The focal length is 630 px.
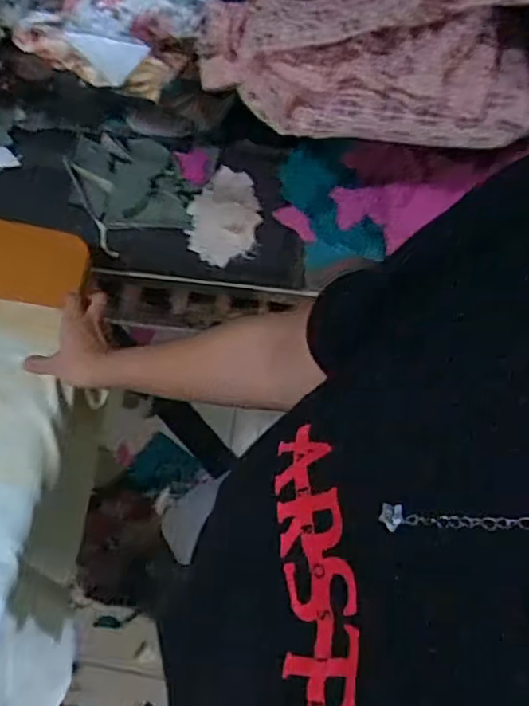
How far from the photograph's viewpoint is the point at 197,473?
1376mm

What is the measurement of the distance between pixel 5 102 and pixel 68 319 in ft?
1.618

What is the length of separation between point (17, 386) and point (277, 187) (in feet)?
1.566

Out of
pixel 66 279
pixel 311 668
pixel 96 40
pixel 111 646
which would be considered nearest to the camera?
pixel 311 668

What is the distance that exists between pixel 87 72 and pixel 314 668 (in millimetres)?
620

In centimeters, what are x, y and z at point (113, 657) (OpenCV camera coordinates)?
(-28.9, 57.2, 119.4)

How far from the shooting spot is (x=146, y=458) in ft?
4.439

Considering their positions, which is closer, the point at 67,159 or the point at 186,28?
the point at 186,28

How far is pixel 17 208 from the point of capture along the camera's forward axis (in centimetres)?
84.3

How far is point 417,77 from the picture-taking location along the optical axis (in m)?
0.592

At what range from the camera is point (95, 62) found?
2.094ft

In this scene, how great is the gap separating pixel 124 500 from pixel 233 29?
3.245ft

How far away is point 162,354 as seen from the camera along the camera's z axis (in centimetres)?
54.5

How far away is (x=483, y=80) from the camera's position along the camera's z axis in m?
0.618

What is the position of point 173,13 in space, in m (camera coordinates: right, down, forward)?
(-0.091, -0.337, 0.597)

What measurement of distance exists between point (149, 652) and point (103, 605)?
0.398 feet

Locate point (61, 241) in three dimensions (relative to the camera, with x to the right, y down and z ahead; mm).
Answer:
(-253, -139, 750)

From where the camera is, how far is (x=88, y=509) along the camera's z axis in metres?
1.290

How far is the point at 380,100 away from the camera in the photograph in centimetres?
61.0

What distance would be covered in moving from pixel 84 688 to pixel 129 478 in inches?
15.39

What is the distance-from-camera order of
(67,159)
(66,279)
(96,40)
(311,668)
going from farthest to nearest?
(67,159) > (66,279) > (96,40) > (311,668)

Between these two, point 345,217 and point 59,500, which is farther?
point 59,500

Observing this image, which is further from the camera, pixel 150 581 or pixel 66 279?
pixel 150 581
